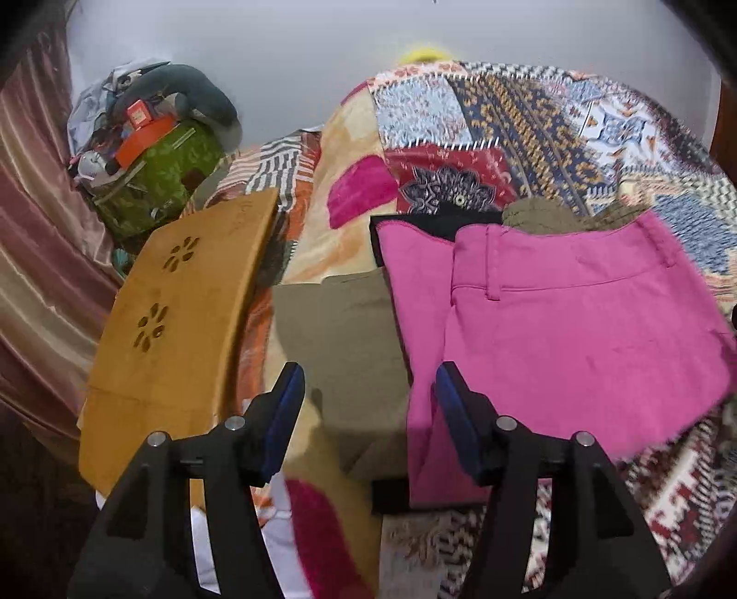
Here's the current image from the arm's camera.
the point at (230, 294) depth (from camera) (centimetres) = 30.3
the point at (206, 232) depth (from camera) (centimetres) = 39.4
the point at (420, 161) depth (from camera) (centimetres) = 28.5
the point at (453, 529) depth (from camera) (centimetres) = 12.7
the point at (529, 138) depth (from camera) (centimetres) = 29.8
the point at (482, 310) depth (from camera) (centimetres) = 15.5
